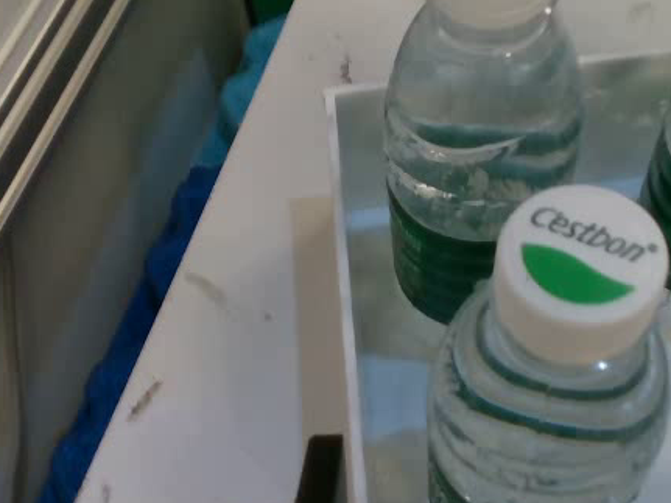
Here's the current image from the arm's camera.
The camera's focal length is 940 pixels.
Between point x=632, y=321 and point x=187, y=259, the one that comes first in depth is point x=632, y=321.
Between point x=69, y=324 and point x=266, y=251, the lens is nearest to point x=266, y=251.
Of point x=649, y=195 and point x=223, y=374, the camera is farther from point x=223, y=374.
